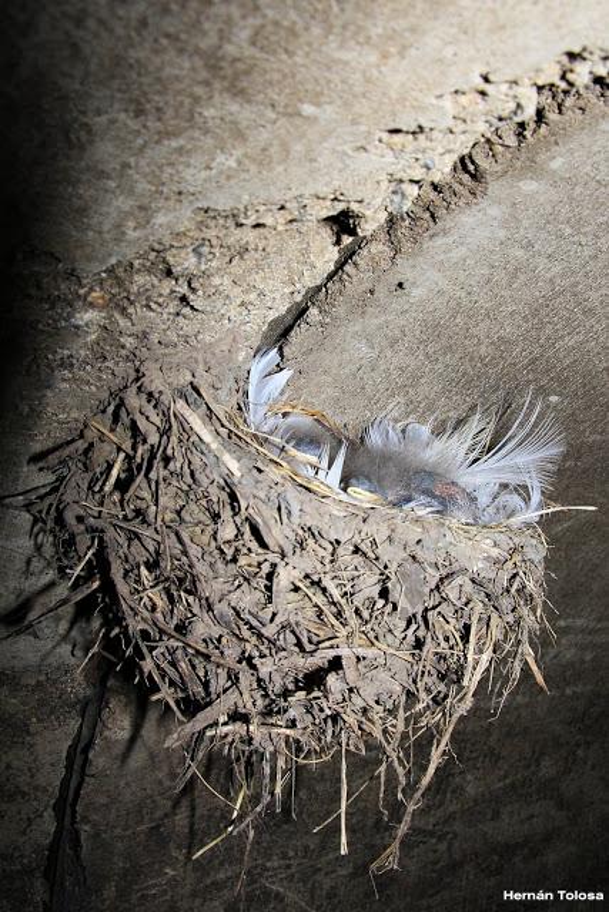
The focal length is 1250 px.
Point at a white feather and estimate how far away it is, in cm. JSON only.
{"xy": [519, 453], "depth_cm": 34.2}
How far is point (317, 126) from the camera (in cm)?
23.7
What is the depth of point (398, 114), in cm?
23.8
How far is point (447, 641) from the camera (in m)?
0.30
